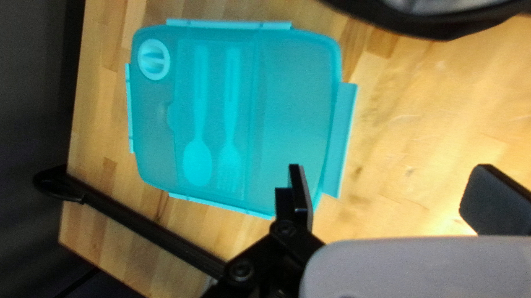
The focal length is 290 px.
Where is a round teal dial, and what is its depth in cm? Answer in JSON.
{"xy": [153, 59], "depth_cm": 29.1}
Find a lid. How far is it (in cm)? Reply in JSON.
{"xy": [287, 99], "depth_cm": 26.0}
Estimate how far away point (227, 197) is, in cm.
31.0
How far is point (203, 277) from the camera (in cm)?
46.5
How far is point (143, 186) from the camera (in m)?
0.453
